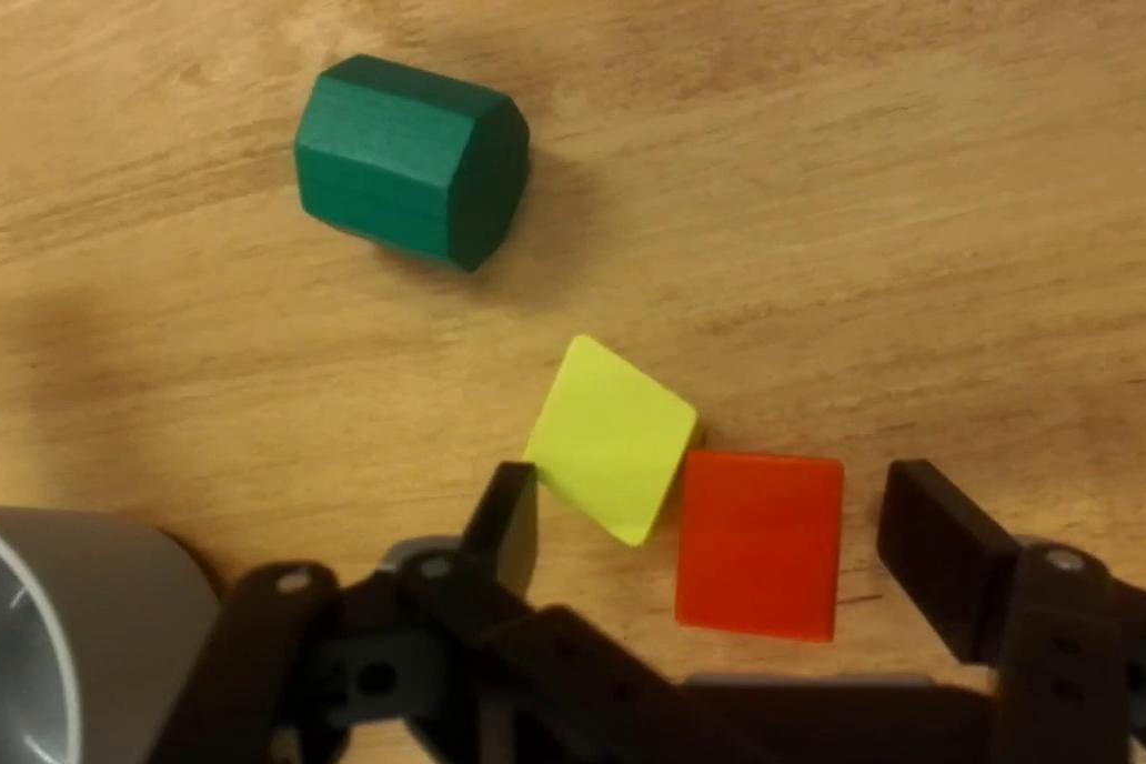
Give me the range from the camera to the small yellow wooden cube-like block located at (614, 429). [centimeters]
15.6 cm from the camera.
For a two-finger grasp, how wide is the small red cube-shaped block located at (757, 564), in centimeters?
Close to 2.8 cm.
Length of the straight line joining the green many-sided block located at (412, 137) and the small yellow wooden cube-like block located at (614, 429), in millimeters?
It's about 71 mm.
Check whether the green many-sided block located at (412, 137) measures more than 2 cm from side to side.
yes
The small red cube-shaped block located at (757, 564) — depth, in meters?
The depth is 0.146 m.
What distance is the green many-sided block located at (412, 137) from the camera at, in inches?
Looks like 6.4 in.
